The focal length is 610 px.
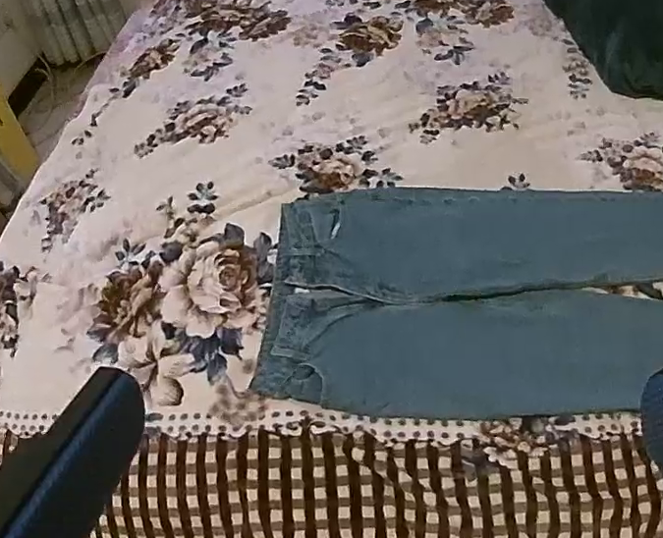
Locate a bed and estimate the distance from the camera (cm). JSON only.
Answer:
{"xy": [290, 79], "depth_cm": 131.6}

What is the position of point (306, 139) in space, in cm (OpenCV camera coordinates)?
(-5.1, -25.6, 118.5)

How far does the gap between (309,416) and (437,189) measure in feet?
1.535

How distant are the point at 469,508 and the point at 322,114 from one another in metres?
0.830

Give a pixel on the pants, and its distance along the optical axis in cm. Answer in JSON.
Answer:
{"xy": [516, 304], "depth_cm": 89.9}

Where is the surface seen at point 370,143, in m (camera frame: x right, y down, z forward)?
(0.075, -0.243, 1.153)

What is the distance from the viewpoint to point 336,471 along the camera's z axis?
78.0 centimetres

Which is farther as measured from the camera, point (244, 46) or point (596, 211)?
point (244, 46)

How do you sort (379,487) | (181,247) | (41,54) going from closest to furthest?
(379,487) < (181,247) < (41,54)

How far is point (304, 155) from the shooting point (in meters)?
1.159

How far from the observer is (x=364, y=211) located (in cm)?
104.9

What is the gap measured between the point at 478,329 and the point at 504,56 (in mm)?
724

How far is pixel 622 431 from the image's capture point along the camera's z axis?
75.6 centimetres

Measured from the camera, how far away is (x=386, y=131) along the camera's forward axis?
46.06 inches

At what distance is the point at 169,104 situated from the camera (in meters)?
1.325

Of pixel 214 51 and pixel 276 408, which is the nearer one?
pixel 276 408

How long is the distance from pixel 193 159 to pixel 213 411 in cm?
55.8

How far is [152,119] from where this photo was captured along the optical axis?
130.1 centimetres

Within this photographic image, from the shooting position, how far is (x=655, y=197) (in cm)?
97.8
